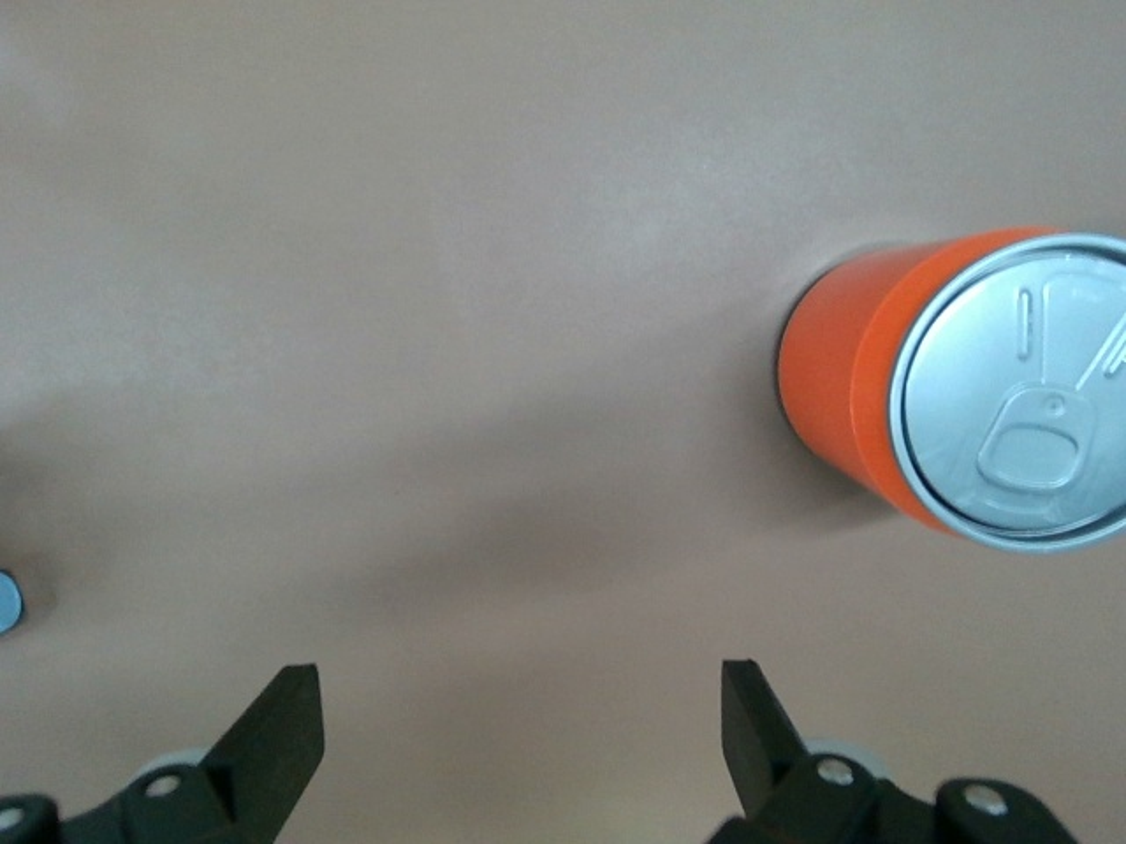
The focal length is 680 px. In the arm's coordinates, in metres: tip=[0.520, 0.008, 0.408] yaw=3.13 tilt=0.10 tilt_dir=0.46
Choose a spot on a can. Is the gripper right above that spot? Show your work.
Can: at (952, 370)
Going straight down, the gripper lands at: (591, 418)
Offset right in the image ≈ 0.195 m
Offset up in the image ≈ 0.055 m
Image right, in the arm's axes = (cos(yaw), sin(yaw)) = (cos(3.13), sin(3.13)) = (-1.000, 0.012)
Image up, in the arm's axes = (-sin(yaw), cos(yaw)) = (-0.012, -1.000)
Move = offset right * image right + offset up * image up = 0.195 * (-1.000, 0.012) + 0.055 * (-0.012, -1.000) = (-0.196, -0.053) m
Target = tip + move = (0.520, 0.008) + (-0.196, -0.053) = (0.324, -0.045) m
Distance to move = sqrt((-0.196)^2 + (-0.053)^2) = 0.203 m
Lined up (within 0.02 m)? 0.203 >= 0.02, so no
